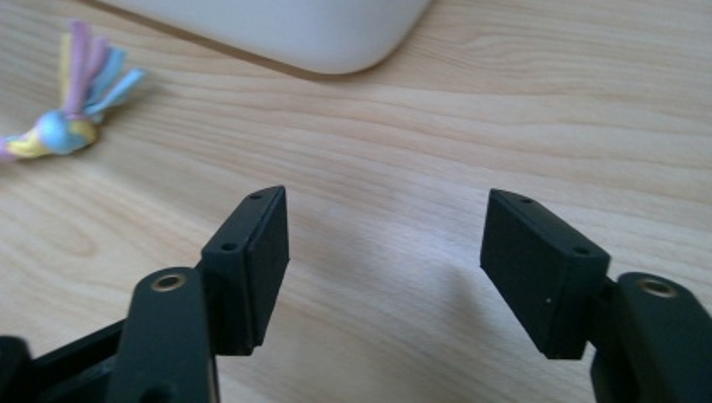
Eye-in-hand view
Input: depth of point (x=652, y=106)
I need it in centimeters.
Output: I'd say 14.7 centimeters.
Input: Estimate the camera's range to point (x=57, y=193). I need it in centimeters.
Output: 14.4 centimeters from the camera.
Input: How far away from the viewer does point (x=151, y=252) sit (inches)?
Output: Somewhere near 5.1 inches.
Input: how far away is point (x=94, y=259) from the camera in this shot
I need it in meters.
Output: Roughly 0.129 meters.
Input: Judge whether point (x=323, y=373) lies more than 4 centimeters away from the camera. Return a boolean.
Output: true
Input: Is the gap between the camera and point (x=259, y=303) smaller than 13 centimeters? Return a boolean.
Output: true
